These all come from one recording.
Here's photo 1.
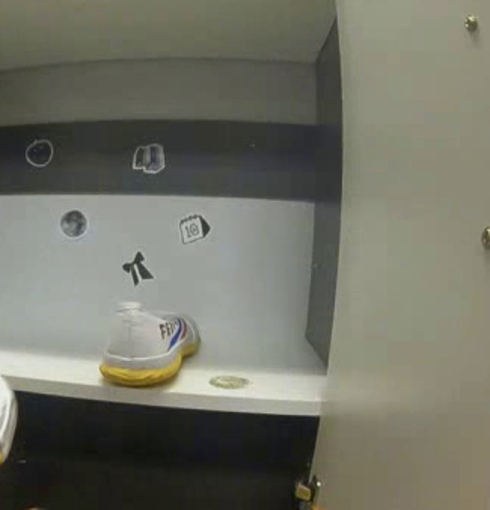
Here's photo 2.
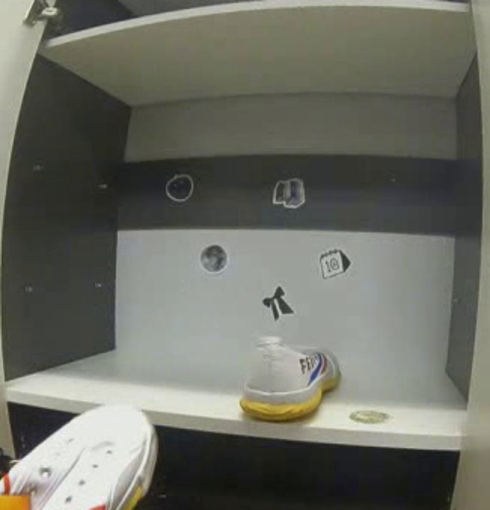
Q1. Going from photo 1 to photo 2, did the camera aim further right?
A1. no

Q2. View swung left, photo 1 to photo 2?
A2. yes

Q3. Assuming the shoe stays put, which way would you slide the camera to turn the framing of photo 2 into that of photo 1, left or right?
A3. right

